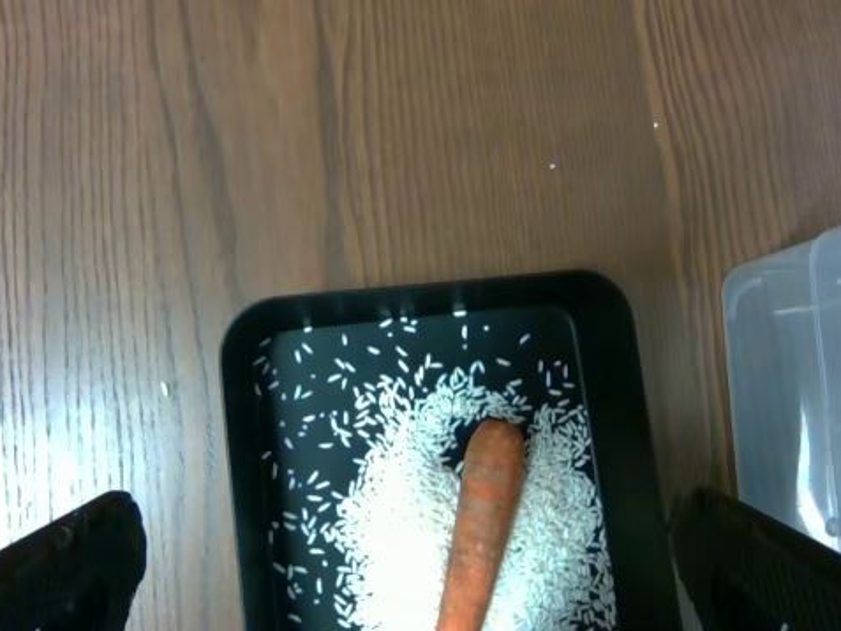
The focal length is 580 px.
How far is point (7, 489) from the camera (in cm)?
25.0
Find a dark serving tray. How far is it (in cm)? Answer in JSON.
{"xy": [566, 307], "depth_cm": 29.9}
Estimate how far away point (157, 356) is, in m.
0.268
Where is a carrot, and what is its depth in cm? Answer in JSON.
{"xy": [496, 448], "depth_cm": 26.4}
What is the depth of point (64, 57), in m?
0.279
